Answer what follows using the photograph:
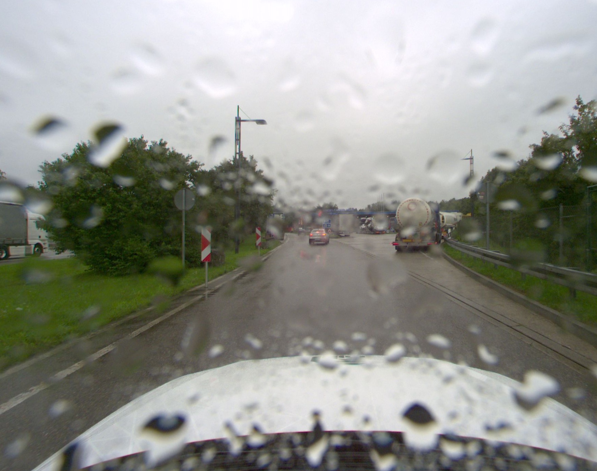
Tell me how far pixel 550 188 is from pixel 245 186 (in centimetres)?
2440

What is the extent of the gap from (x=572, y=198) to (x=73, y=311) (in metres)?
21.8

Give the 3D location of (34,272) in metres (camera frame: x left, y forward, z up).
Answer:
(12.44, 17.35, -1.72)

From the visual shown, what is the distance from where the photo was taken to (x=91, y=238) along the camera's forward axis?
12.3 metres

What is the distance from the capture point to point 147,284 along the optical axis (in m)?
9.46

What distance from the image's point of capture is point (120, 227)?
12574 millimetres

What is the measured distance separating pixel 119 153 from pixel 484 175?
5368cm

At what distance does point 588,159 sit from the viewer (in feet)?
51.2

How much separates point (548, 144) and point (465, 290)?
13.2 metres

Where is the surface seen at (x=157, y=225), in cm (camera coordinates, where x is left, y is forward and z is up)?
(510, 1289, 38)

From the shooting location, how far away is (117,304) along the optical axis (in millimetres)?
6710

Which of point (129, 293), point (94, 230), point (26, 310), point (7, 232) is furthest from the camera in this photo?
point (7, 232)

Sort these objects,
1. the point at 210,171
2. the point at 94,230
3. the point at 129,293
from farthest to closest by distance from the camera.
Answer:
the point at 210,171
the point at 94,230
the point at 129,293

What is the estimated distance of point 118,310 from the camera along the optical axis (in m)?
6.43

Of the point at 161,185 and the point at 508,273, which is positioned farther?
the point at 161,185

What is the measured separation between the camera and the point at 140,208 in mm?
12288

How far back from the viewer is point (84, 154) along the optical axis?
1307 cm

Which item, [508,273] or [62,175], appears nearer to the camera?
[508,273]

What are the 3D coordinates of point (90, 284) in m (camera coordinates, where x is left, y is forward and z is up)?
(5.77, 10.04, -1.36)

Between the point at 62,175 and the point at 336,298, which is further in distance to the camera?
the point at 62,175

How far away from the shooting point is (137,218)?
12189mm

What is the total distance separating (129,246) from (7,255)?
2019 cm

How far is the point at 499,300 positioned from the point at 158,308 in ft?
24.1
